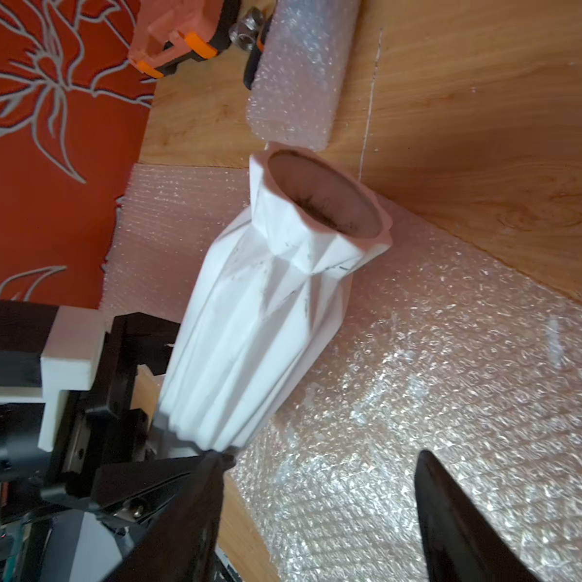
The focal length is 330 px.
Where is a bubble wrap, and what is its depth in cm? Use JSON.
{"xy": [302, 65], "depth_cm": 29.5}
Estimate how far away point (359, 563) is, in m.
0.25
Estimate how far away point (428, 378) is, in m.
0.23
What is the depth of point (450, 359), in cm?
22.7
